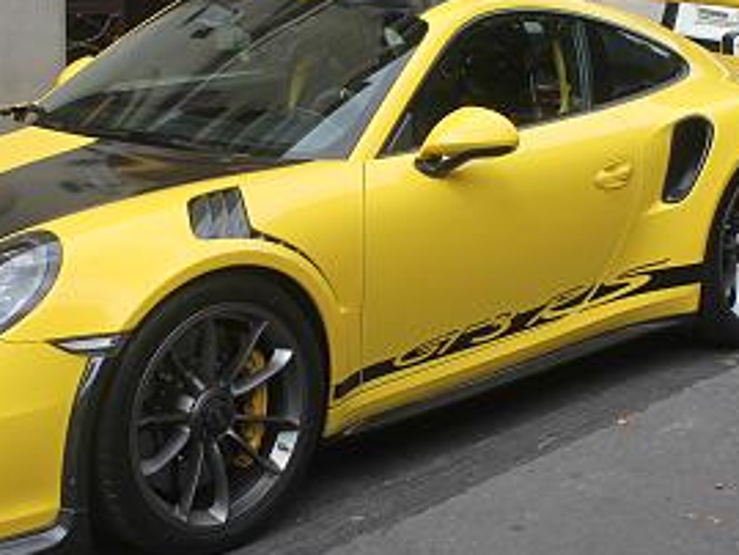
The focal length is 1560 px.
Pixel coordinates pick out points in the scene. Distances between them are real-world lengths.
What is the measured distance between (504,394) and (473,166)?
3.70 feet

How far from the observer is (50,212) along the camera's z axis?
4013 mm

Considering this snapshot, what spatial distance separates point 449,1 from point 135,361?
1876 millimetres

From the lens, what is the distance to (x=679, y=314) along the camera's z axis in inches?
226

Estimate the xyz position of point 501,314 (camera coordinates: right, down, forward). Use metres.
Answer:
(0.41, 0.12, 4.91)

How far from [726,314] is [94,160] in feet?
8.59

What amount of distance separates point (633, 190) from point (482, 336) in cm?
90

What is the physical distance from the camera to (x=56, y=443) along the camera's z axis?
366 cm

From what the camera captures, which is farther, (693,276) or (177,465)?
(693,276)

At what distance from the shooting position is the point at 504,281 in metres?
4.87

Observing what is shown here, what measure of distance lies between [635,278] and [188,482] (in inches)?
82.4

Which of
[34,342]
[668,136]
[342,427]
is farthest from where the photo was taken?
[668,136]

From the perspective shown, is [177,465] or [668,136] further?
[668,136]

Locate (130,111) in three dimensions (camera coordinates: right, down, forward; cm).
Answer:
(-76, -53, 497)

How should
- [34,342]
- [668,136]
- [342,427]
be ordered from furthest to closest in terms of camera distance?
1. [668,136]
2. [342,427]
3. [34,342]

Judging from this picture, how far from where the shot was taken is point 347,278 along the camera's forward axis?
14.2 feet

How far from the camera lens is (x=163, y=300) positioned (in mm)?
3838

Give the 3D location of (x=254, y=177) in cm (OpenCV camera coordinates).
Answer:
(-32, -27, 426)

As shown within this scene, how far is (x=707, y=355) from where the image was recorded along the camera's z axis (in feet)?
19.9

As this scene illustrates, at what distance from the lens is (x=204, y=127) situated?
4.75 metres

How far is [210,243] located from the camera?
156 inches

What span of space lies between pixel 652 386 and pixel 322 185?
1892 millimetres

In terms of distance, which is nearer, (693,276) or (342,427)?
(342,427)
